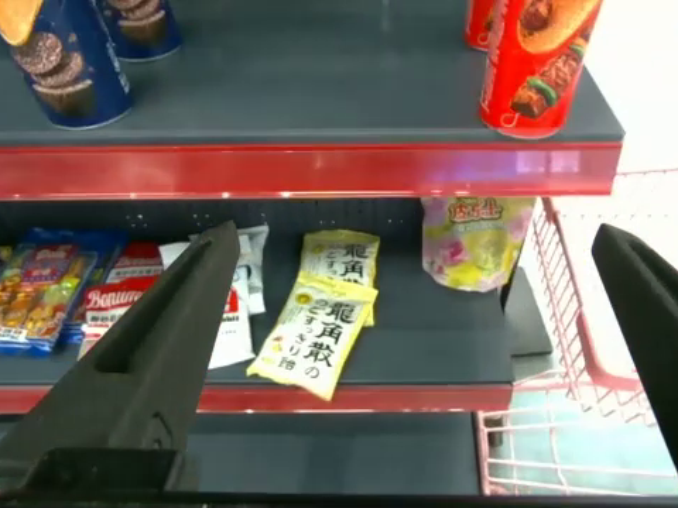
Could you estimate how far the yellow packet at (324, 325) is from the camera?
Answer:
27.5 inches
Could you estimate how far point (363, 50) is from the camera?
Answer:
17.5 inches
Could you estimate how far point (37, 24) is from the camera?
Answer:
12.6 inches
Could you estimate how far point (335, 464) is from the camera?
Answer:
38.3 inches
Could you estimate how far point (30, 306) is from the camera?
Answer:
30.2 inches
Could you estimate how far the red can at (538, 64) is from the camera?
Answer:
11.2 inches
